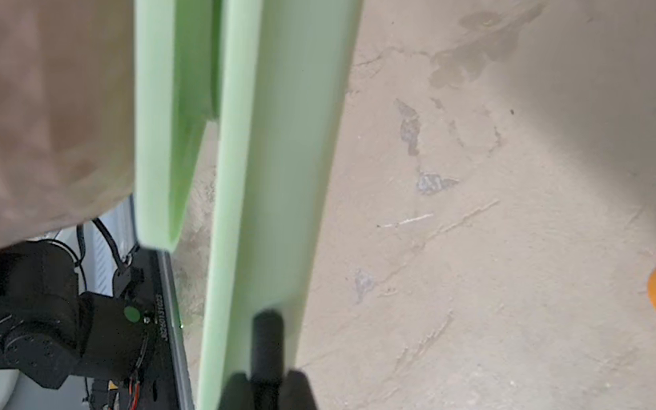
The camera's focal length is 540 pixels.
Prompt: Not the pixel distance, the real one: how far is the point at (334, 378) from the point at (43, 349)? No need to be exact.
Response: about 9 inches

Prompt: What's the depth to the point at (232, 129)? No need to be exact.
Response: about 3 inches

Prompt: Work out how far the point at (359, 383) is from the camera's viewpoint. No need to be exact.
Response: about 13 inches

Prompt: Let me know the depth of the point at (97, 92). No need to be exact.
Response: about 3 inches

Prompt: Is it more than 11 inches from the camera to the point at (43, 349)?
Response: yes

